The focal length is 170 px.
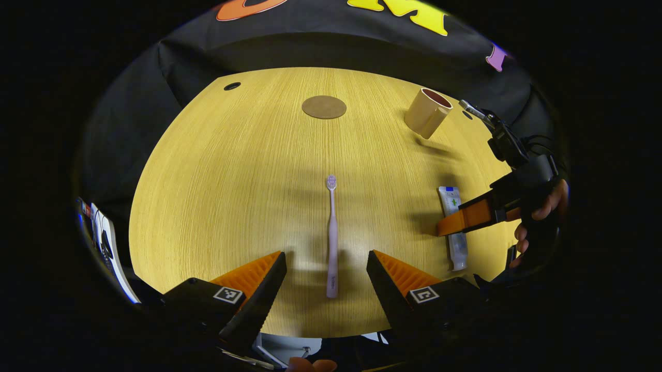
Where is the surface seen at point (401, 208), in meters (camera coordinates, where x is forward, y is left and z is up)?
(0.189, -0.088, -0.027)

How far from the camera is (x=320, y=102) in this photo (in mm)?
267

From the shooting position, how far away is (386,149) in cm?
22.9

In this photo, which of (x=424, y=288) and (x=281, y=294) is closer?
(x=424, y=288)

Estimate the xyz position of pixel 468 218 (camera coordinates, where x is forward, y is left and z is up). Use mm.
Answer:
(129, -149, -35)

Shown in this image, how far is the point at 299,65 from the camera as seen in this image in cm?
36.5

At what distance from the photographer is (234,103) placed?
0.26 m

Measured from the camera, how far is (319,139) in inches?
8.84

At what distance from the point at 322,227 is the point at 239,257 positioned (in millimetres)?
102

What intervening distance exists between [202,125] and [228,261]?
278 mm

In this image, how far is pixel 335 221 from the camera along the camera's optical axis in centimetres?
17.2

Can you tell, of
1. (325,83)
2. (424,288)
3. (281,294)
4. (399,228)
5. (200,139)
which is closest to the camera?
(424,288)

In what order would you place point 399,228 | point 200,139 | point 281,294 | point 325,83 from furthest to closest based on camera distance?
point 325,83 > point 200,139 > point 399,228 > point 281,294

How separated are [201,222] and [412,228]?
0.861ft

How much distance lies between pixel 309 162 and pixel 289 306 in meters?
0.20

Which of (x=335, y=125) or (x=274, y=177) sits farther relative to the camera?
(x=335, y=125)

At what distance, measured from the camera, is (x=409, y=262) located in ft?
0.53

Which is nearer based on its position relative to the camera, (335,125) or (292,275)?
(292,275)

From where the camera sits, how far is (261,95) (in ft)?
0.89

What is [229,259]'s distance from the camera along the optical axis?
0.475 ft

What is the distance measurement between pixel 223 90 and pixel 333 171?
1.303 feet

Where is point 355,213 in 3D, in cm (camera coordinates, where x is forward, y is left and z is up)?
(18.2, -2.8, -3.1)

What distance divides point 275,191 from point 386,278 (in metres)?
0.15
